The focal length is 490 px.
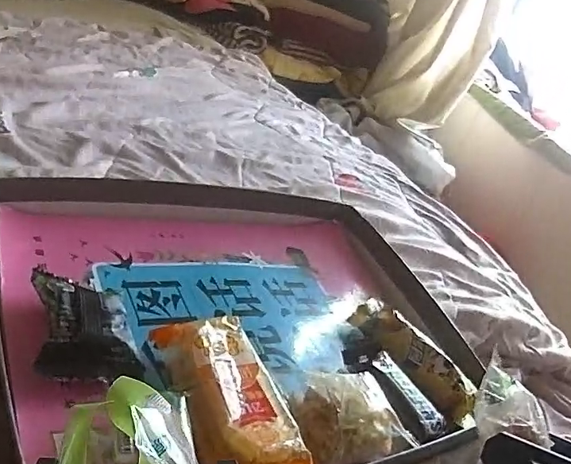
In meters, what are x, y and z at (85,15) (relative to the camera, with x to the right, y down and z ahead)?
(-0.488, -0.620, 1.179)

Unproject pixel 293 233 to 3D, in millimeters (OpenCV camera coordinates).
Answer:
(7, 1, 408)

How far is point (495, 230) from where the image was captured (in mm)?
1788

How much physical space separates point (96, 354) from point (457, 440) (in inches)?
8.35

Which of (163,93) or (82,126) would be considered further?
(163,93)

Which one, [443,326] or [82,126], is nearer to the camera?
[443,326]

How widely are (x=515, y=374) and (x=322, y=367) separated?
0.246 metres

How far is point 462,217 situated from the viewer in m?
1.873

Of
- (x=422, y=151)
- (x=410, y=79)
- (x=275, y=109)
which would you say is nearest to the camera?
(x=275, y=109)

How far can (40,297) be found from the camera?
222mm

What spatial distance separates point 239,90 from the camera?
0.849m

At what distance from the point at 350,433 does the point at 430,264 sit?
296 mm

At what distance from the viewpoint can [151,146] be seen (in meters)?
0.474

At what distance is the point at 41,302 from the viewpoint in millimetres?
233

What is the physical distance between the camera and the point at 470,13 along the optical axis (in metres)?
1.623

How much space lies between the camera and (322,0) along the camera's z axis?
72.34 inches

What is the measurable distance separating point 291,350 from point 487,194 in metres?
1.745

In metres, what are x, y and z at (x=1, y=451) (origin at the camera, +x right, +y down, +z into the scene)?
(-0.110, 0.085, 0.155)

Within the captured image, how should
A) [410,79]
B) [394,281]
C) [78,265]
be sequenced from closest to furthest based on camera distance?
[78,265] < [394,281] < [410,79]

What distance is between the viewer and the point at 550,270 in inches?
63.41

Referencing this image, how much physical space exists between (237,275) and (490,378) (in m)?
0.178

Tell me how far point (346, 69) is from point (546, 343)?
165.3 cm

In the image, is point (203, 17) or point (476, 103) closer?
point (203, 17)
